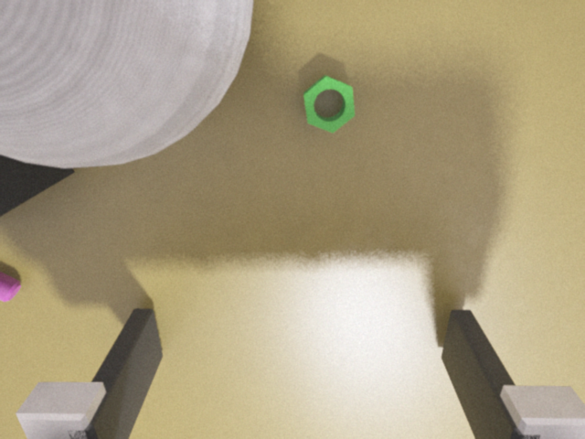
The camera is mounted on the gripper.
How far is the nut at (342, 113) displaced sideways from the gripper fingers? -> Right by 1.0 centimeters
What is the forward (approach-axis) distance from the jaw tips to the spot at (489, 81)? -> ~0.7 centimeters
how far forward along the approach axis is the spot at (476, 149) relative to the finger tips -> ~0.6 centimeters
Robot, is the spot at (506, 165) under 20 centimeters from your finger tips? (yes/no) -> Yes
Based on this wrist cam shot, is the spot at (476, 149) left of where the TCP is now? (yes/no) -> No
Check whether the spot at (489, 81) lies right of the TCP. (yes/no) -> Yes
